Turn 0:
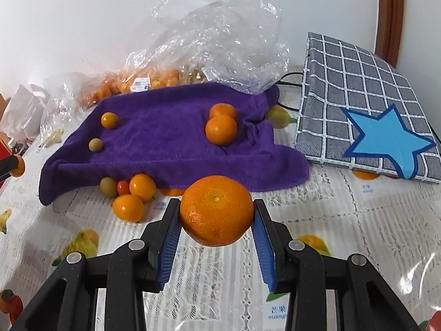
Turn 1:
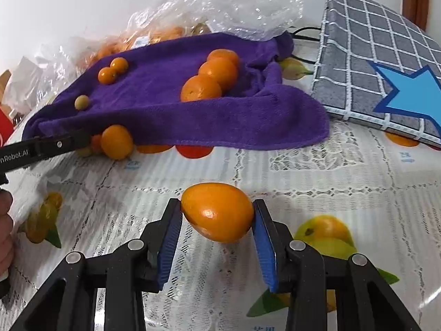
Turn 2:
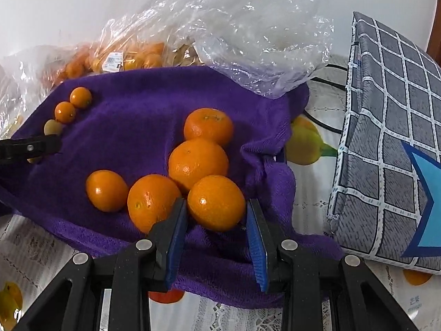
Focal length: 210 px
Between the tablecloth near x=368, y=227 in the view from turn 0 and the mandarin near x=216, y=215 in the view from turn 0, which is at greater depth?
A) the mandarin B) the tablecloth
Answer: B) the tablecloth
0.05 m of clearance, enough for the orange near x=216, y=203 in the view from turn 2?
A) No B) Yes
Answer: B) Yes
